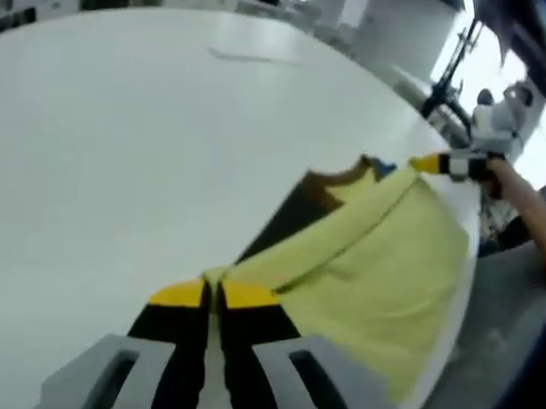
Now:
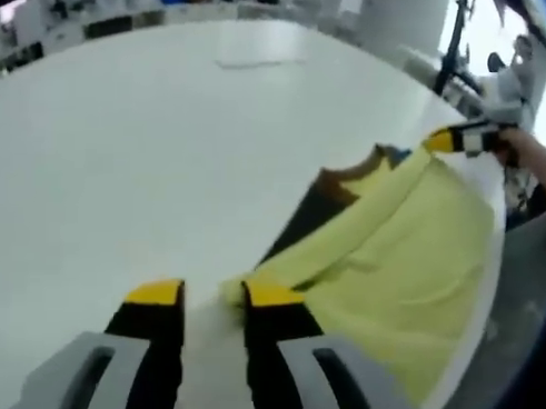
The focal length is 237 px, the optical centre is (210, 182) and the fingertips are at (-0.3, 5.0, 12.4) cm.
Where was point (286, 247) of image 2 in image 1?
[268, 246]
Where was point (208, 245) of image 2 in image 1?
[187, 233]
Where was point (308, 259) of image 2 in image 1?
[289, 261]
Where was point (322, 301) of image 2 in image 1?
[299, 304]
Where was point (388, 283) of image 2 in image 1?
[367, 294]
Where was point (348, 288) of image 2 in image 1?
[326, 294]
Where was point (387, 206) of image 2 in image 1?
[370, 217]
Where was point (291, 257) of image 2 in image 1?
[273, 257]
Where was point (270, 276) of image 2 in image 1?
[250, 276]
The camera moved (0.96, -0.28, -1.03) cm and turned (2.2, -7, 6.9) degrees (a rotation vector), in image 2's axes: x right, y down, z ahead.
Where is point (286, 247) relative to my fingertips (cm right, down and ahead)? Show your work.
In image 1: (268, 246)
Lens distortion: too large to triangulate
Depth ≈ 16.4 cm
Right of the camera ≈ 5.6 cm
Down from the camera ≈ 4.8 cm
From the fingertips = (right, down, depth) − fingertips = (5.6, 4.8, 16.4) − (-0.3, 5.0, 12.4) = (5.9, -0.2, 4.0) cm
Would closing now pinch that exact spot? no
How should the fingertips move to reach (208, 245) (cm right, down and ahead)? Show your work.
In image 1: (187, 233)
Lens distortion: small
With the camera's turn undone = (187, 233) rotated by (-2.2, 7, -6.9) degrees = (223, 243)
Shift in x = 223 − 208 = 15 px
Pixels from centre = 223 − 210 = 13 px
Depth = (focal length × move right − pixels from centre × move ahead) / shift = (237 × 0.96 − 13 × (-1.03)) / 15 = (227.52 − (-13.39)) / 15 = 240.91 / 15 = 16.1 cm
Right of the camera = (x − centre x) × depth / focal length = (208 − 210) × 16.1 / 237 = -0.1 cm
Down from the camera = (y − centre y) × depth / focal length = (245 − 182) × 16.1 / 237 = 4.3 cm
From the fingertips = (right, down, depth) − fingertips = (-0.1, 4.3, 16.1) − (-0.3, 5.0, 12.4) = (0.2, -0.7, 3.7) cm
Would closing now pinch that exact spot? no
